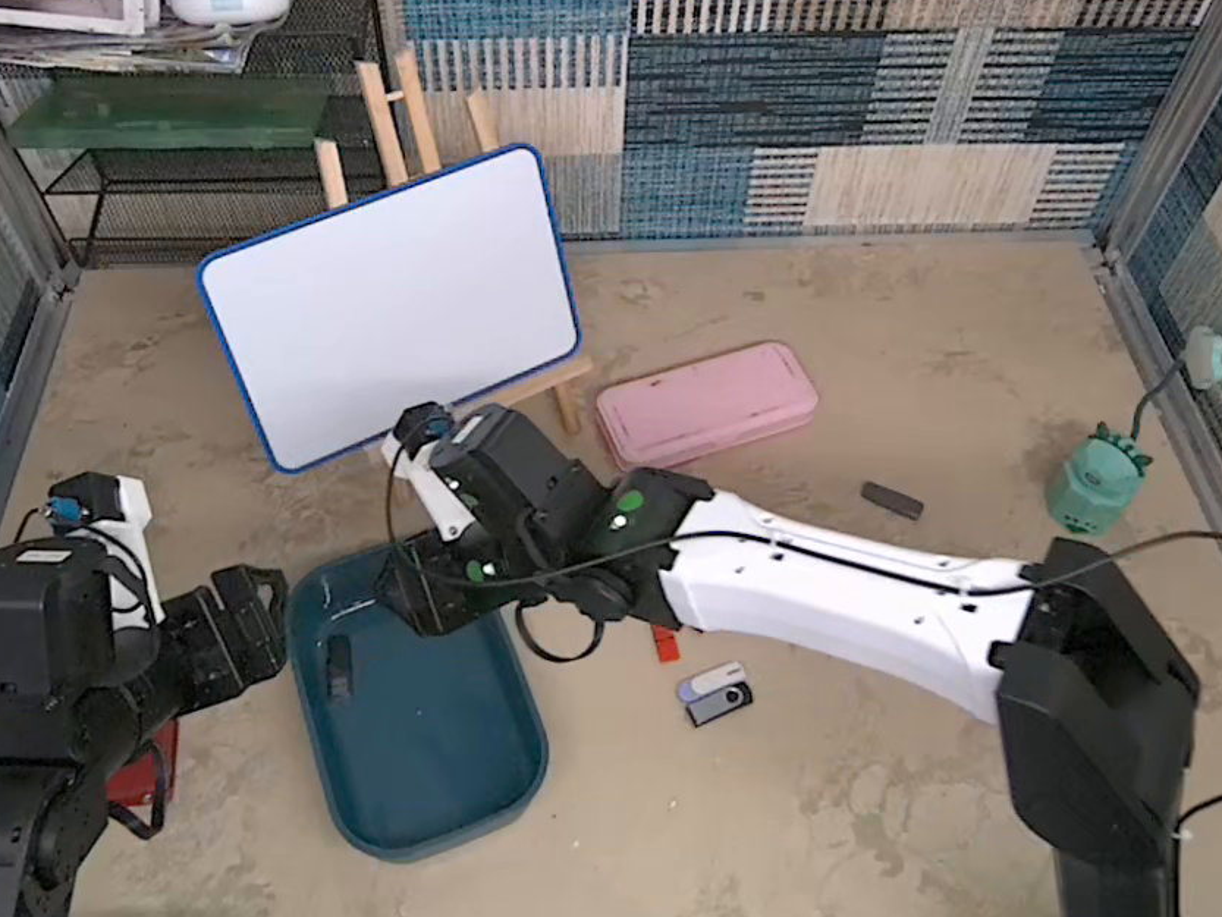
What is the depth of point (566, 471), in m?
0.662
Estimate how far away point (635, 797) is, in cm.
86.6
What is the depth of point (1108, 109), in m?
1.148
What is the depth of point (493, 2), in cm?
104.3
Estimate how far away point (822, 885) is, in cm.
82.1
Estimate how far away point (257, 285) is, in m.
0.866
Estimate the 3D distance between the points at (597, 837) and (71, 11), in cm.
73.9
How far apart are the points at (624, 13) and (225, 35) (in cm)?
40.9
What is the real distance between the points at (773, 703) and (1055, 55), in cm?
68.8
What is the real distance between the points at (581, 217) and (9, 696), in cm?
85.7
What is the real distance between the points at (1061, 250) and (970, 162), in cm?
15.5
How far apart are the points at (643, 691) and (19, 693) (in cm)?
54.2
